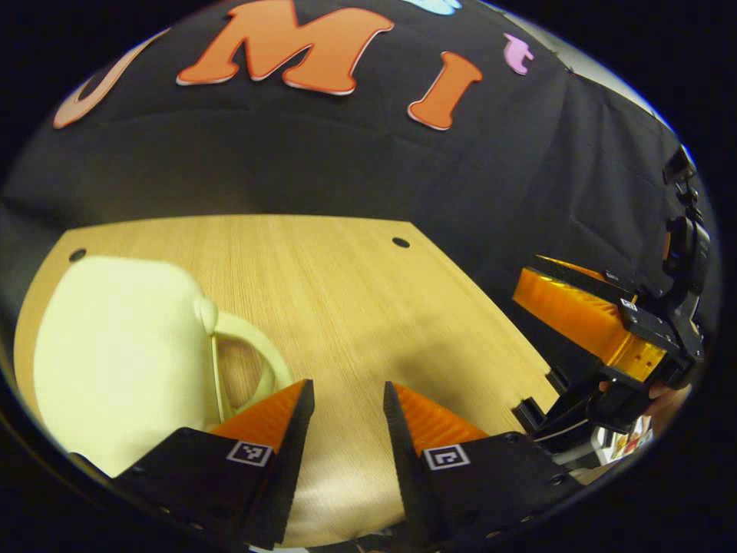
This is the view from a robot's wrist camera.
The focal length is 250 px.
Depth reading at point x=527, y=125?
510 mm
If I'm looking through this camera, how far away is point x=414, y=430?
84 mm
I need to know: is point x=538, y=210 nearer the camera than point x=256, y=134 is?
Nope
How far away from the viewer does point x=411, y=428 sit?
85 mm
